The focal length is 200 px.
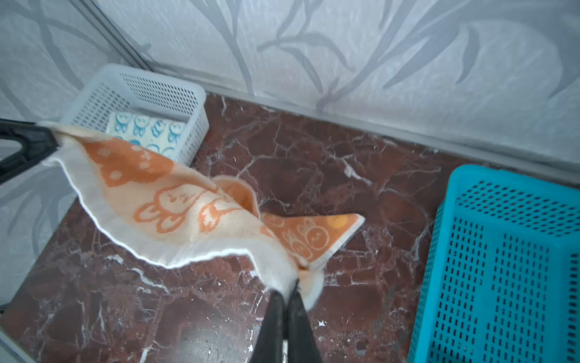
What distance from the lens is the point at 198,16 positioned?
433mm

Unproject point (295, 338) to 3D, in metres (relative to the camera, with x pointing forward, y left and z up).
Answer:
(0.065, -0.004, -0.046)

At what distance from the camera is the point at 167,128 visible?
0.520 m

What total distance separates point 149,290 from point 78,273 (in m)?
0.202

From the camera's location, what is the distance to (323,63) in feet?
1.385

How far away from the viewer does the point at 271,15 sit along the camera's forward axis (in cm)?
37.5

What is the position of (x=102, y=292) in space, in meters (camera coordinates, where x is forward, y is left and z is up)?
(0.469, 0.414, -0.237)

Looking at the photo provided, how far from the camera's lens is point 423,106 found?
418 millimetres

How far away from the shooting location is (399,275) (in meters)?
0.387

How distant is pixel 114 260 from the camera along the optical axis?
1.604ft

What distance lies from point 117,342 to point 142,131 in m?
0.454

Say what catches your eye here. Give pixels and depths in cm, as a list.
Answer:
- teal basket [502,251]: 37.1 cm

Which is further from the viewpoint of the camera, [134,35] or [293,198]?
[134,35]

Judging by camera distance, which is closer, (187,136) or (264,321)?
(264,321)

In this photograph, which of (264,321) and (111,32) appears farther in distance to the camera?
(111,32)

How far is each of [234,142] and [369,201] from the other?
1.163 feet

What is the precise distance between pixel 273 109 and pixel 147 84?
0.335 m

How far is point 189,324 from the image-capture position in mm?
420
